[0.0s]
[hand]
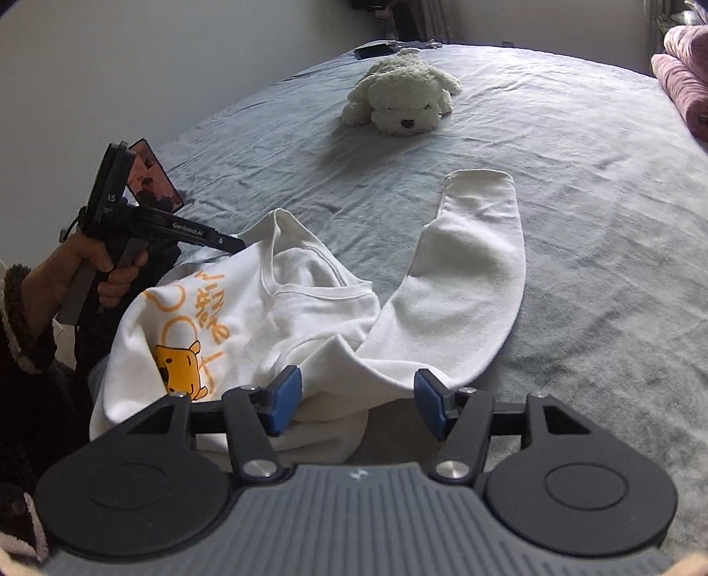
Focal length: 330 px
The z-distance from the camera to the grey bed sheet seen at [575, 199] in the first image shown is 11.6 inches.
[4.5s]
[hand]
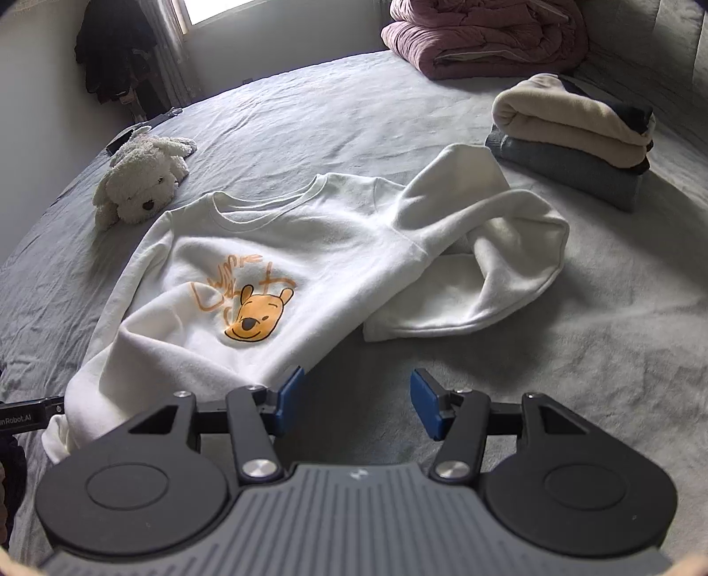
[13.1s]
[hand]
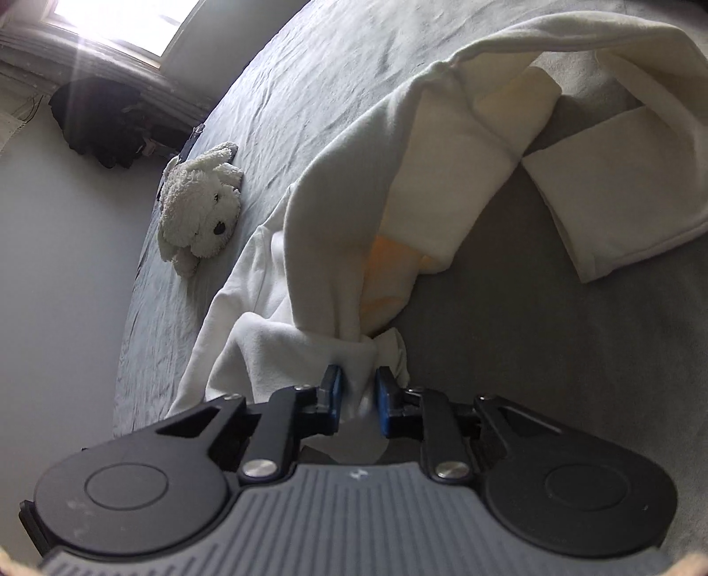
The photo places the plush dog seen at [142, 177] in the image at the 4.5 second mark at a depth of 15.9 inches.
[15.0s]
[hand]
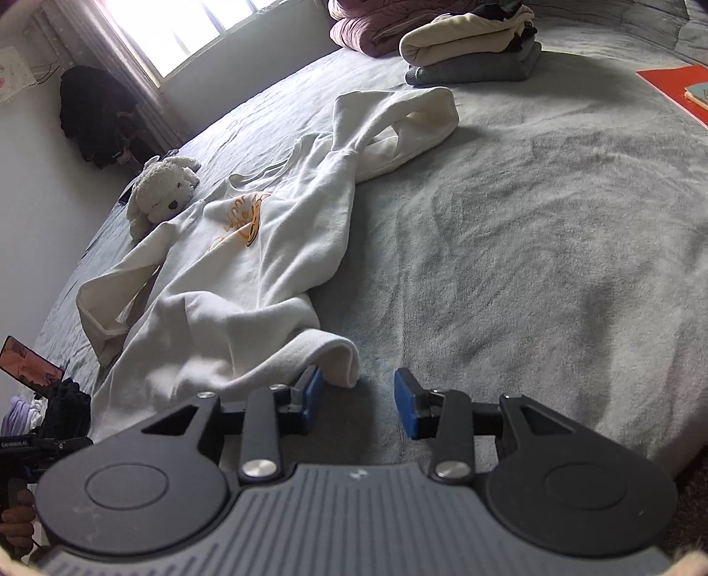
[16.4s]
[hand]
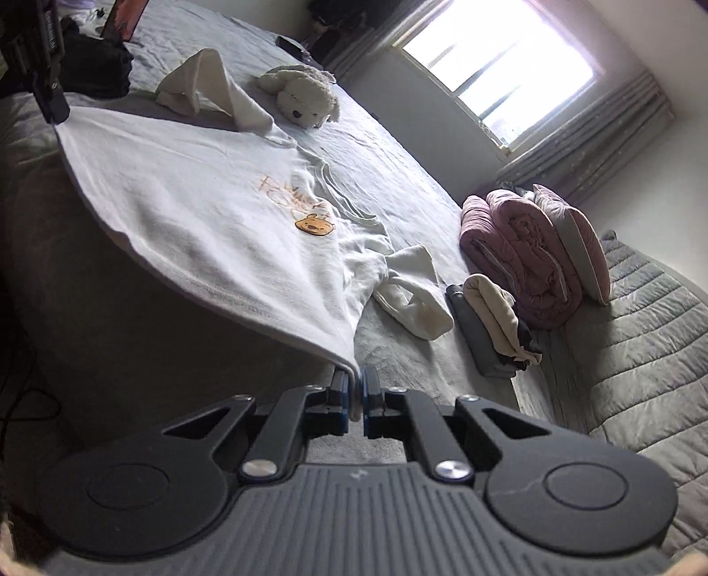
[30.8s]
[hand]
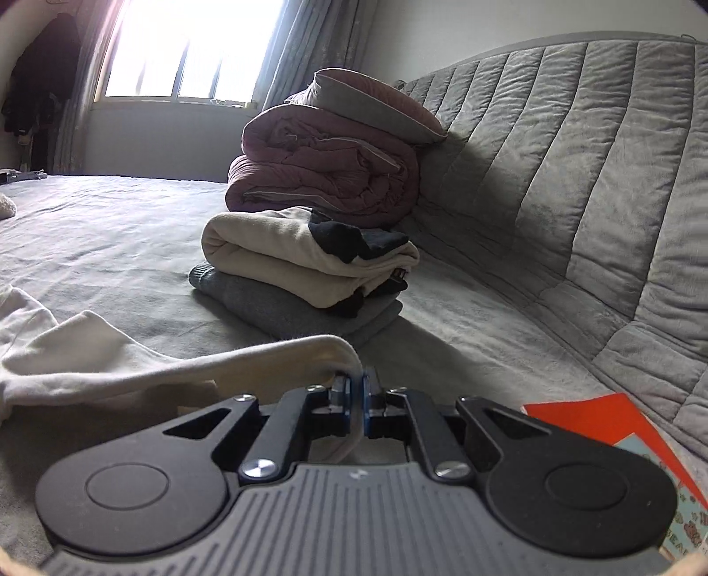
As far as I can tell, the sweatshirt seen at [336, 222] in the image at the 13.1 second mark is 4.7 inches from the camera.
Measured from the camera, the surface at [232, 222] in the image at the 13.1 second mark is 17.1 inches away.
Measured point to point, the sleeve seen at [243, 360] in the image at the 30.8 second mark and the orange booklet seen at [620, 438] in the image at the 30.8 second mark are 11.9 inches apart.
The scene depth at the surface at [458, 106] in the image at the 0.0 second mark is 21.2 inches.
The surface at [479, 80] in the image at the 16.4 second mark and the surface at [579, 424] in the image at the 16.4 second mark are 104.6 inches apart.
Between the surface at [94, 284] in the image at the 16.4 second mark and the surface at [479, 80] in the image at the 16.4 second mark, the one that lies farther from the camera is the surface at [479, 80] in the image at the 16.4 second mark.
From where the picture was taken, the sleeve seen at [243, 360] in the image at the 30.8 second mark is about 5.0 inches away.
